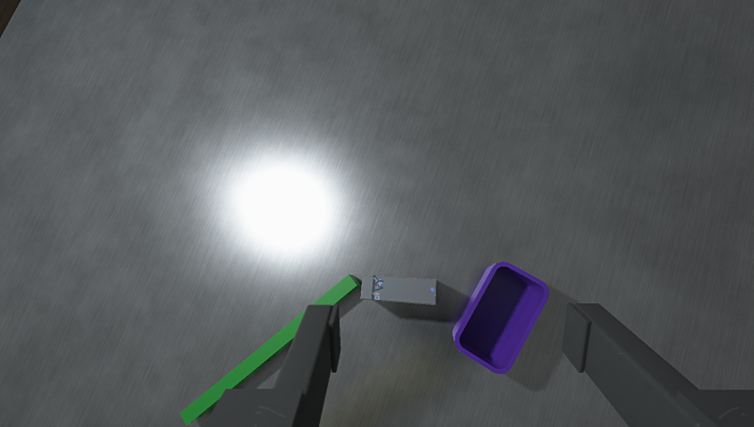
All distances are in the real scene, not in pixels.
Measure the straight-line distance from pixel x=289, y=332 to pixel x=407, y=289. 11.3cm
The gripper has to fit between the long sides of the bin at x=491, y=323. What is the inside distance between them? 3.8cm
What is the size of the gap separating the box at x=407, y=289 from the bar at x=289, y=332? 0.9cm
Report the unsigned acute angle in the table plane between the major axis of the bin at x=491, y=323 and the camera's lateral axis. 59 deg
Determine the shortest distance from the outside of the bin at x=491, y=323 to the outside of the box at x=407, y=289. 2.3cm
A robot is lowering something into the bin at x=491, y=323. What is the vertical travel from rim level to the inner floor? 3.4cm
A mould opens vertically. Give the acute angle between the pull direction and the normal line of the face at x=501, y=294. 0 deg
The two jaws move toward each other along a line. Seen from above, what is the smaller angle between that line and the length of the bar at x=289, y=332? 38 deg
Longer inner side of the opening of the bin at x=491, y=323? 6.9cm
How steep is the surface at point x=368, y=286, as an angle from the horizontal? 0 deg
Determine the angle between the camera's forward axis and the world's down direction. 15 deg
